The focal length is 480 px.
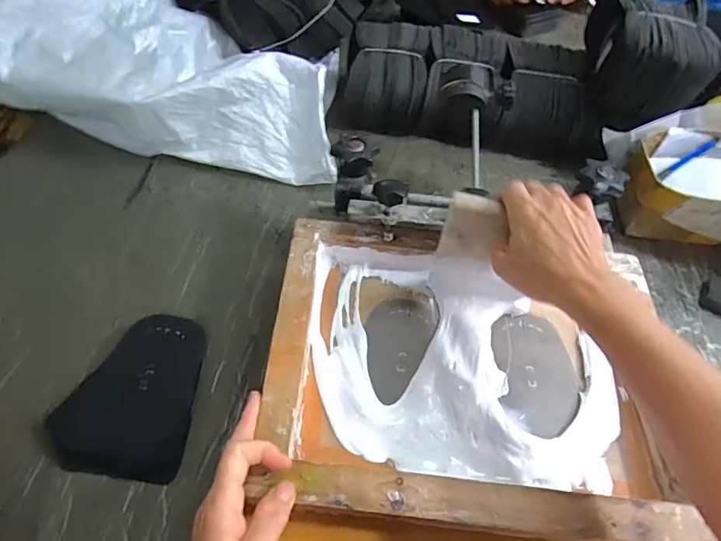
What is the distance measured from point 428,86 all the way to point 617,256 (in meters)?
0.353

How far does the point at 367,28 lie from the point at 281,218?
323mm

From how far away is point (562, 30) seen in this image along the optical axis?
92.6 centimetres

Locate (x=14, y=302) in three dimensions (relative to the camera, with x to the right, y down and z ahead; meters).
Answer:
(-0.364, 0.033, 0.501)

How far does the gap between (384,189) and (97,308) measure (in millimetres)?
327

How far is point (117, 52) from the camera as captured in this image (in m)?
0.602

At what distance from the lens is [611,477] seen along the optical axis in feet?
1.257

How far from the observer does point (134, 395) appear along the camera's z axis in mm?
441

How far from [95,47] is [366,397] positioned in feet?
1.788

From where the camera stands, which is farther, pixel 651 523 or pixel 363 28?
pixel 363 28

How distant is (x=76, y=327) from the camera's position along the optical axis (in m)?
0.488

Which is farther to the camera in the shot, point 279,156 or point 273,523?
point 279,156

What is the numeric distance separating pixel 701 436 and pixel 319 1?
68.7cm

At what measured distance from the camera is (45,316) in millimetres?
495

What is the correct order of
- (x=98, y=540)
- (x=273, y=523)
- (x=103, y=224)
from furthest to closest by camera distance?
(x=103, y=224), (x=98, y=540), (x=273, y=523)

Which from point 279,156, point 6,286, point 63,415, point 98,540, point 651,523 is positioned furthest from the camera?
point 279,156

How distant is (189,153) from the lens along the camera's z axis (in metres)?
0.642

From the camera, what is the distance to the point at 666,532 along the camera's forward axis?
33.6 cm

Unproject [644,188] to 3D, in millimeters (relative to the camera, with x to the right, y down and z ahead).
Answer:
(352, -102, 592)

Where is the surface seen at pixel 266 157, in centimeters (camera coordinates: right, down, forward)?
(-12.6, -15.2, 63.8)

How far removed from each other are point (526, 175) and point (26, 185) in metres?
0.676

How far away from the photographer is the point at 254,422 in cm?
36.8

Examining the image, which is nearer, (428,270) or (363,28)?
(428,270)
